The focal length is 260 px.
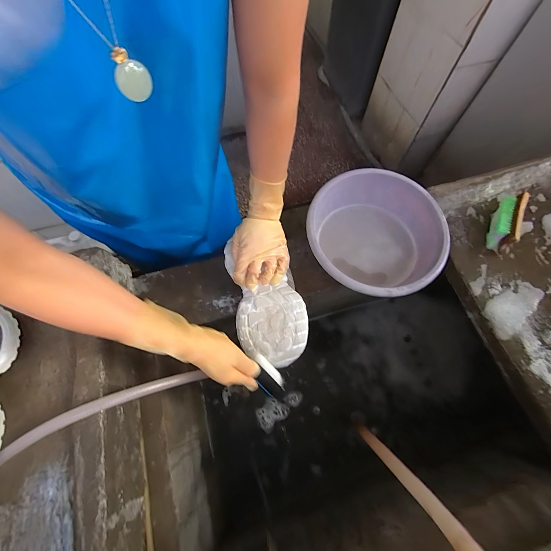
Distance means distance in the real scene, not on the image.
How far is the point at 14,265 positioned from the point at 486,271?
699 mm

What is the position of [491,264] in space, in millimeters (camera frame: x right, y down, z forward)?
(423, -22, 514)

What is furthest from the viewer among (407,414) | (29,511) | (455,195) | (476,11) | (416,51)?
(416,51)

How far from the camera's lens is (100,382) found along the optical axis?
1.204ft

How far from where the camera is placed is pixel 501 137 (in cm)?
99.6

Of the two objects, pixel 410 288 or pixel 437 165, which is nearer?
pixel 410 288

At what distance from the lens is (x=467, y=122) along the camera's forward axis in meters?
1.07

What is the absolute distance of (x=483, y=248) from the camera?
0.53 m

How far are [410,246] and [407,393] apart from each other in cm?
43.8

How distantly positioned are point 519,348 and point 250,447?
63.1 centimetres

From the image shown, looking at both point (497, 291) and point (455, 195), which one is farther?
point (455, 195)

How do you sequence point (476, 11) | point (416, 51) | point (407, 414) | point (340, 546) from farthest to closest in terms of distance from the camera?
point (416, 51) → point (476, 11) → point (407, 414) → point (340, 546)

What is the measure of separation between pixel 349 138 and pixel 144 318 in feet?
5.43

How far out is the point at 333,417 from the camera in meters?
0.71

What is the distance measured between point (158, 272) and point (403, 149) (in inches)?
51.96

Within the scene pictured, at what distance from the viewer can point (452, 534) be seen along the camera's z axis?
0.28 metres

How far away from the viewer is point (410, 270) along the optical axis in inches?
20.90

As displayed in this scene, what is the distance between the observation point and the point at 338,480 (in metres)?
0.66

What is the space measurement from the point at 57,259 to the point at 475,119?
142.6 cm

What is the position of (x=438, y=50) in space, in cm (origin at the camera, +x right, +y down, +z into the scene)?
(60.9, -84.1, 98.0)

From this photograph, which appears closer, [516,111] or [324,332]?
[324,332]

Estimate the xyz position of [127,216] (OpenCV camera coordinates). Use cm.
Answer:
(-23.4, -9.3, 41.4)

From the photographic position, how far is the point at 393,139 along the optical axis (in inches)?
53.57
